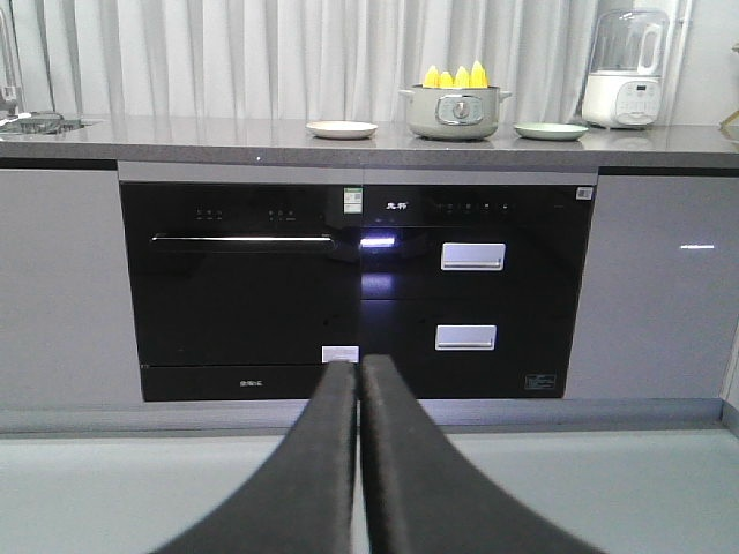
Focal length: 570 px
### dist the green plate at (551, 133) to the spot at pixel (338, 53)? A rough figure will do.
Roughly 0.8m in a straight line.

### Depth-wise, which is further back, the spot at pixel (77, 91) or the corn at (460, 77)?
The spot at pixel (77, 91).

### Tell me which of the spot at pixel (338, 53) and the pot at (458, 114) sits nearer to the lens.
The pot at (458, 114) is nearer.

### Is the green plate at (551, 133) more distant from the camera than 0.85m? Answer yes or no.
Yes.

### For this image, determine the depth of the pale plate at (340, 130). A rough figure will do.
The pale plate at (340, 130) sits about 1.5m away.

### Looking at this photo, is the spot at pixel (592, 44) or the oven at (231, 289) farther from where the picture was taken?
I'd go with the spot at pixel (592, 44).

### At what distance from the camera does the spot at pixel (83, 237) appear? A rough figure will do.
Maybe 1.4m.

